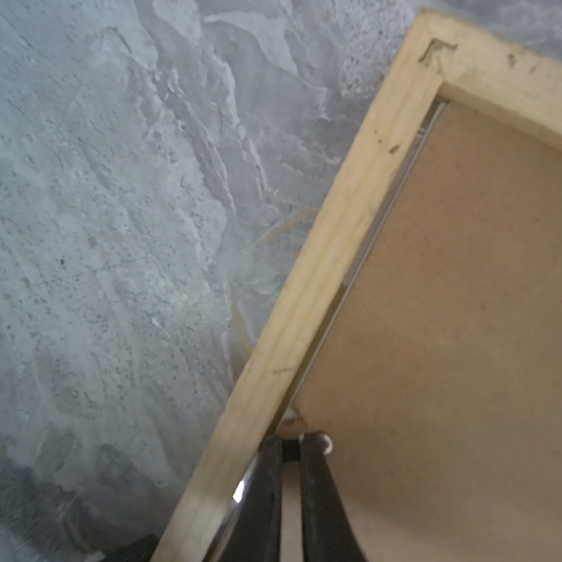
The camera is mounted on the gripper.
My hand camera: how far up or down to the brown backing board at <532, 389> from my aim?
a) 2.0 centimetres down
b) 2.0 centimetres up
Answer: b
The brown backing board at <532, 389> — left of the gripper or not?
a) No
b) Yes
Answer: a
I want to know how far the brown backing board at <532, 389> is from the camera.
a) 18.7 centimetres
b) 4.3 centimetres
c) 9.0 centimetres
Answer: c
